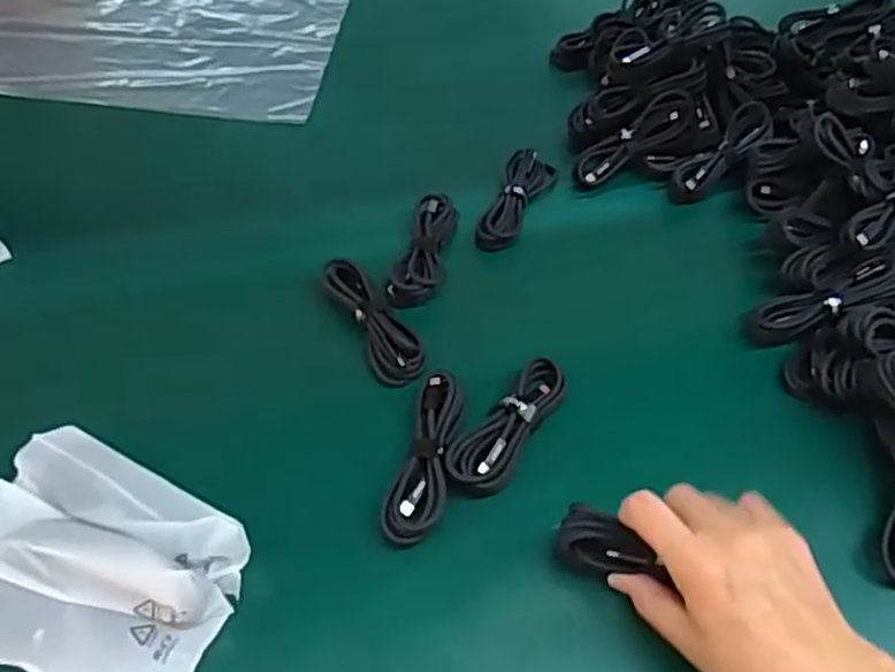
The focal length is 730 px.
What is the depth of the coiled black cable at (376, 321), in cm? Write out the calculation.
Opposite edges: (337, 258), (408, 384)
Physical span: about 10.1 cm
Span in the image = sqrt((408 - 337)^2 + (384 - 258)^2) = 145 px
Distance from the camera = focal length * physical span / span in the image = 730 * 10.1 / 145 = 50.8 cm
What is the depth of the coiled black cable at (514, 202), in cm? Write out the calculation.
Opposite edges: (540, 159), (479, 248)
Physical span: about 8.9 cm
Span in the image = sqrt((540 - 479)^2 + (248 - 159)^2) = 108 px
Distance from the camera = focal length * physical span / span in the image = 730 * 8.9 / 108 = 60.2 cm
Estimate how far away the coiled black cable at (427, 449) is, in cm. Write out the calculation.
Opposite edges: (455, 379), (399, 547)
Physical span: about 10.8 cm
Span in the image = sqrt((455 - 399)^2 + (547 - 379)^2) = 177 px
Distance from the camera = focal length * physical span / span in the image = 730 * 10.8 / 177 = 44.5 cm
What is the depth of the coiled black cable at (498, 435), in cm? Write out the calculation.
Opposite edges: (563, 374), (455, 488)
Physical span: about 10.0 cm
Span in the image = sqrt((563 - 455)^2 + (488 - 374)^2) = 157 px
Distance from the camera = focal length * physical span / span in the image = 730 * 10.0 / 157 = 46.5 cm
